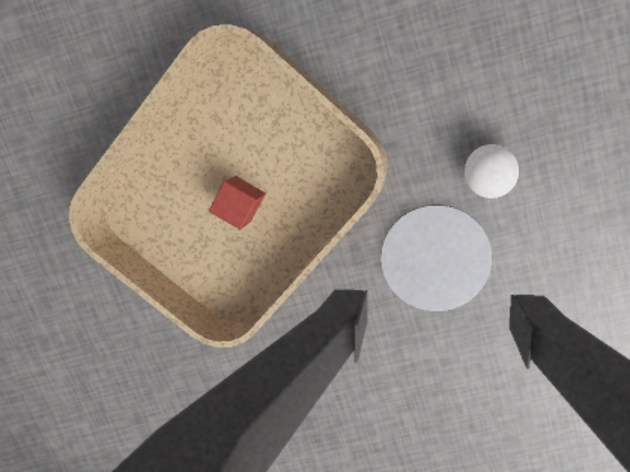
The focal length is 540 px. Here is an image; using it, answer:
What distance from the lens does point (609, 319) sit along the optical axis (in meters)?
0.412

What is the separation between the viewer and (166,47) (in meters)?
0.428

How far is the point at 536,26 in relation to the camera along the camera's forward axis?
36.9 cm

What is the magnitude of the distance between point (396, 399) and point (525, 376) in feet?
0.372

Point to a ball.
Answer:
(492, 170)

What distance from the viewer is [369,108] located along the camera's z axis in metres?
0.409

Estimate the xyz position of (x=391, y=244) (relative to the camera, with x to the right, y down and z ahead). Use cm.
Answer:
(6.5, 0.7, 42.9)

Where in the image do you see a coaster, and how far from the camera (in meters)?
[436, 257], 0.424 meters

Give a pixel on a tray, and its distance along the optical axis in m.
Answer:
[206, 145], 0.439 m

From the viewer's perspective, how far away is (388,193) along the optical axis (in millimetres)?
422

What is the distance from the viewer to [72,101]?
0.454 metres

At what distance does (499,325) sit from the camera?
0.432 meters

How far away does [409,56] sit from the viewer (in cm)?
39.3

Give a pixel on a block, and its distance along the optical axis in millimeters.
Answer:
[236, 202], 416 millimeters

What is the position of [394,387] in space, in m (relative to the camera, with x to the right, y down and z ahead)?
(0.072, 0.131, 0.465)
